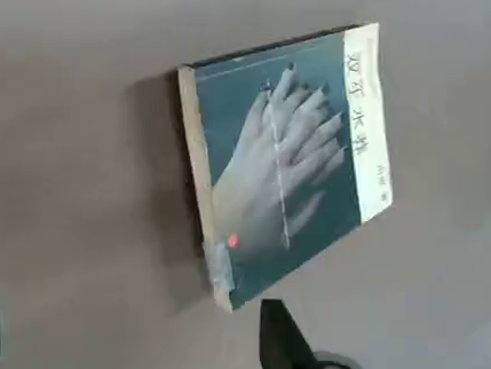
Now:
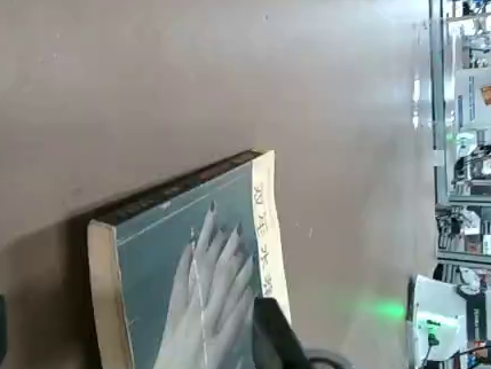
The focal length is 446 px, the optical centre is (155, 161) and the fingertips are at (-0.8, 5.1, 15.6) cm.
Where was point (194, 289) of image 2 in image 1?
[268, 126]
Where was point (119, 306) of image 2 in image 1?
[198, 120]
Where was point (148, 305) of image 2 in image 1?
[222, 125]
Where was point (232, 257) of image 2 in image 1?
[315, 110]
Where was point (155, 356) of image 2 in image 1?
[227, 161]
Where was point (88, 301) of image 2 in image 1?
[181, 116]
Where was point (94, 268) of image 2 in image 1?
[183, 96]
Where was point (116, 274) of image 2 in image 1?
[195, 100]
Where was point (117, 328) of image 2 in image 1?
[197, 134]
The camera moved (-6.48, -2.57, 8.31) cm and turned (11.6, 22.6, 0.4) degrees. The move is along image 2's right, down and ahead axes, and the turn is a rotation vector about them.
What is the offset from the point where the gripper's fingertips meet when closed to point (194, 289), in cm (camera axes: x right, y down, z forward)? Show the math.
Match in image 1: (268, 126)
Lens distortion: small
With the camera's turn undone = (268, 126) rotated by (-11.6, -22.6, -0.4) degrees = (89, 217)
Parallax in x = 89 − 194 = -105 px
Pixels from centre = 89 − 155 = -66 px
Depth = (focal length × move right − pixels from centre × move ahead) ÷ parallax = (446 × (-6.48) − (-66) × 8.31) ÷ (-105) = (-2890.08 − (-548.46)) ÷ (-105) = -2341.62 ÷ (-105) = 22.3 cm
Right of the camera = (x − centre x) × depth ÷ focal length = (194 − 155) × 22.3 ÷ 446 = 2.0 cm
Down from the camera = (y − centre y) × depth ÷ focal length = (289 − 161) × 22.3 ÷ 446 = 6.4 cm
From the fingertips = (right, down, depth) − fingertips = (2.0, 6.4, 22.3) − (-0.8, 5.1, 15.6) = (2.8, 1.3, 6.7) cm
Would closing now pinch that exact spot? no
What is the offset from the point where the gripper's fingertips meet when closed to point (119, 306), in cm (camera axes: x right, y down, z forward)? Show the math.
Match in image 1: (198, 120)
Lens distortion: small
With the camera's turn undone = (198, 120) rotated by (-11.6, -22.6, -0.4) degrees = (17, 212)
Parallax in x = 17 − 119 = -102 px
Pixels from centre = 17 − 155 = -138 px
Depth = (focal length × move right − pixels from centre × move ahead) ÷ parallax = (446 × (-6.48) − (-138) × 8.31) ÷ (-102) = (-2890.08 − (-1146.78)) ÷ (-102) = -1743.3 ÷ (-102) = 17.1 cm
Right of the camera = (x − centre x) × depth ÷ focal length = (119 − 155) × 17.1 ÷ 446 = -1.4 cm
Down from the camera = (y − centre y) × depth ÷ focal length = (306 − 161) × 17.1 ÷ 446 = 5.6 cm
From the fingertips = (right, down, depth) − fingertips = (-1.4, 5.6, 17.1) − (-0.8, 5.1, 15.6) = (-0.6, 0.5, 1.5) cm
Would closing now pinch that exact spot? maybe
